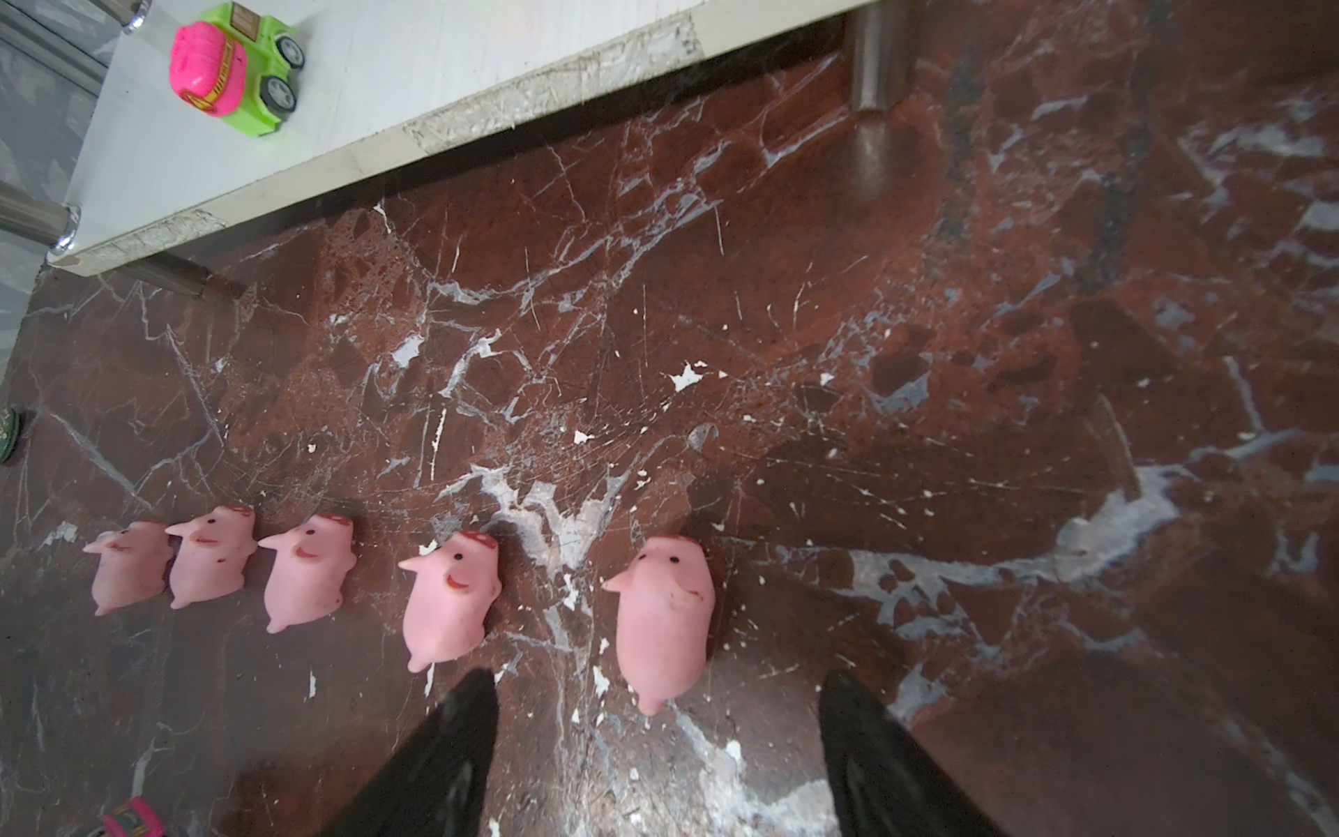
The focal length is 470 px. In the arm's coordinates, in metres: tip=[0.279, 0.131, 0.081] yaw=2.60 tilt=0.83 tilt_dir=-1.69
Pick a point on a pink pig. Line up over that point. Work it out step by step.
Pink pig: pixel (667, 594)
Spot straight below the gripper: (734, 637)
Offset right in the picture ≈ -0.014 m
Offset up in the picture ≈ 0.014 m
Picture right, in the arm's axes = (cos(yaw), sin(yaw)) = (cos(2.60), sin(2.60)) = (-0.857, 0.516)
Picture up, in the arm's axes = (-sin(yaw), cos(yaw)) = (-0.516, -0.857)
Move = offset right × picture right + offset up × picture up = -0.014 × (-0.857, 0.516) + 0.014 × (-0.516, -0.857) = (0.005, -0.019) m
New position = tip + move = (0.279, 0.131) + (0.005, -0.019) = (0.284, 0.112) m
Length of the move = √(0.005² + (-0.019)²) = 0.01965 m
Lined up before moving (within 0.02 m)? 0.01965 < 0.02, so yes
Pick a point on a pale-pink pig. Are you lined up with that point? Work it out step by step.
Pale-pink pig: pixel (314, 562)
Spot straight below the gripper: (734, 637)
Offset right in the picture ≈ -0.184 m
Offset up in the picture ≈ 0.024 m
Picture right, in the arm's axes = (cos(yaw), sin(yaw)) = (cos(2.60), sin(2.60)) = (-0.857, 0.516)
Picture up, in the arm's axes = (-sin(yaw), cos(yaw)) = (-0.516, -0.857)
Move = offset right × picture right + offset up × picture up = -0.184 × (-0.857, 0.516) + 0.024 × (-0.516, -0.857) = (0.145, -0.116) m
New position = tip + move = (0.279, 0.131) + (0.145, -0.116) = (0.424, 0.015) m
Length of the move = √(0.145² + (-0.116)²) = 0.186 m
Lined up (within 0.02 m)? 0.186 ≥ 0.02, so no
